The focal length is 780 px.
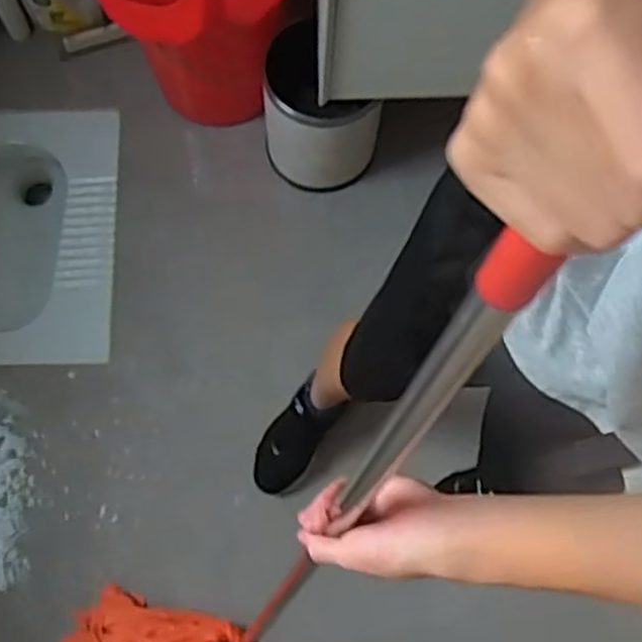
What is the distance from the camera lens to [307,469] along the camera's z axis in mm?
1397

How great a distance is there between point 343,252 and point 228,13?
519mm

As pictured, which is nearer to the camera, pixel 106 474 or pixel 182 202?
pixel 106 474

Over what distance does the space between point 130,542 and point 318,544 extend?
2.939 ft

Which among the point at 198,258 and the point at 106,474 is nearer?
the point at 106,474

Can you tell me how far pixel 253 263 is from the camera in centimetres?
159.4

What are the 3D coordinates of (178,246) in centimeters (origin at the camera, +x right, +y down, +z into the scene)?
(-29.6, -15.3, 160.0)

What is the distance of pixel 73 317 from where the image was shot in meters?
1.521

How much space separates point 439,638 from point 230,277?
79.3 centimetres

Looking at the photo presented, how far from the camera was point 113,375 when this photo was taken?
150.5 centimetres

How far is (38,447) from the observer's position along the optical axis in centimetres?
144.3

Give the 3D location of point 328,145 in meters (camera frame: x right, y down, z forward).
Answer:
(0.013, -0.340, 1.537)

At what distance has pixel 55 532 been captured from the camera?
139.1 centimetres

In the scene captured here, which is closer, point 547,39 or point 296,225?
point 547,39

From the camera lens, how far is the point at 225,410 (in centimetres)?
149.0

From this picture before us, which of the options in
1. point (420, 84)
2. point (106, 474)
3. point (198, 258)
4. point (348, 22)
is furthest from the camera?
point (198, 258)

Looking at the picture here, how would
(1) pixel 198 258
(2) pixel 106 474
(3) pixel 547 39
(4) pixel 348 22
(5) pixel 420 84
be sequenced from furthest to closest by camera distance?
1. (1) pixel 198 258
2. (2) pixel 106 474
3. (5) pixel 420 84
4. (4) pixel 348 22
5. (3) pixel 547 39

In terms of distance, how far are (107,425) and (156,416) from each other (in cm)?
9.7

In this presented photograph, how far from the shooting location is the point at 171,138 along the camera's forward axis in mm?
1726

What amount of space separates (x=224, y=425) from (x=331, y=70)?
2.199ft

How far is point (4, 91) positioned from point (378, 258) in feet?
3.037

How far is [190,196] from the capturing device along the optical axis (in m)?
1.731

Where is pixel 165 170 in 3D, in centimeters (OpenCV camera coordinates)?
(-34.7, -33.4, 172.6)
